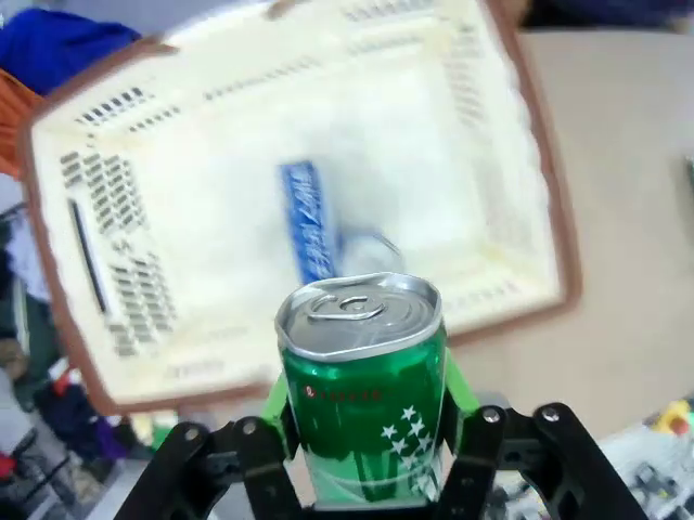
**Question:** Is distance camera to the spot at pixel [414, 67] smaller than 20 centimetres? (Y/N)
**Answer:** N

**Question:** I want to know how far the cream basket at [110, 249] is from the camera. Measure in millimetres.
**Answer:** 330 millimetres

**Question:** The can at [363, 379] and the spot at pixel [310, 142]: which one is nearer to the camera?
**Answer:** The can at [363, 379]

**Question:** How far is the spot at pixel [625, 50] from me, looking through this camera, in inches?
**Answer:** 15.1 inches

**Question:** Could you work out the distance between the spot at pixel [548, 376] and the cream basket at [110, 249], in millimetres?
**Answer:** 540 millimetres

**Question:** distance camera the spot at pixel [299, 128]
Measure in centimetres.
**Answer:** 41.5 centimetres

